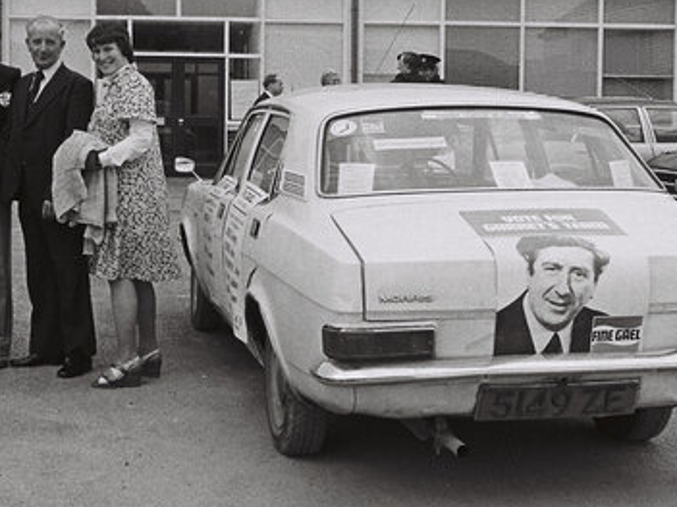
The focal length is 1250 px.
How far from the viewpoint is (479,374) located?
4.44 m

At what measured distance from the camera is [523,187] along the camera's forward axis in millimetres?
5273

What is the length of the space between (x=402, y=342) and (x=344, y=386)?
254mm

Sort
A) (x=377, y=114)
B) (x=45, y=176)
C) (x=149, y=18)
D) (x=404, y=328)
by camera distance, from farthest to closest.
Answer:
(x=149, y=18), (x=45, y=176), (x=377, y=114), (x=404, y=328)

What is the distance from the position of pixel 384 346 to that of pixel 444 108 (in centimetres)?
158

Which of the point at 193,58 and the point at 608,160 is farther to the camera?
the point at 193,58

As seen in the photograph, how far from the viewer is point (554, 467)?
5326 millimetres

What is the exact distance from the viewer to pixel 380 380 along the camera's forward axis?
438 cm

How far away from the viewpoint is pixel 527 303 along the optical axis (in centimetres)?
450

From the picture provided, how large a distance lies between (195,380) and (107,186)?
117 cm

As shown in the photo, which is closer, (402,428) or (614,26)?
(402,428)

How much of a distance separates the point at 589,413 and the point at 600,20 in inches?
870

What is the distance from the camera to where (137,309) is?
662 cm

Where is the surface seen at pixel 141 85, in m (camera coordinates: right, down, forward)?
(-1.00, -0.86, 6.33)

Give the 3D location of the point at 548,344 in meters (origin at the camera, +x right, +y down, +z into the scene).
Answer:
(0.74, 0.32, 4.53)

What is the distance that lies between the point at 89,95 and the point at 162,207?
2.50ft

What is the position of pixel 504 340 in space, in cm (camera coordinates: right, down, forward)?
(58, 30, 449)

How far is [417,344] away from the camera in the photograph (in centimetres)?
441

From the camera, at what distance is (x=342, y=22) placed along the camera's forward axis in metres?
24.8

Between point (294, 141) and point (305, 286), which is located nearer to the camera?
point (305, 286)

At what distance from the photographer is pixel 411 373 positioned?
14.4ft

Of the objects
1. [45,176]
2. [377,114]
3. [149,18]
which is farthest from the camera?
[149,18]

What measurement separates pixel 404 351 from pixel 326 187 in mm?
1110
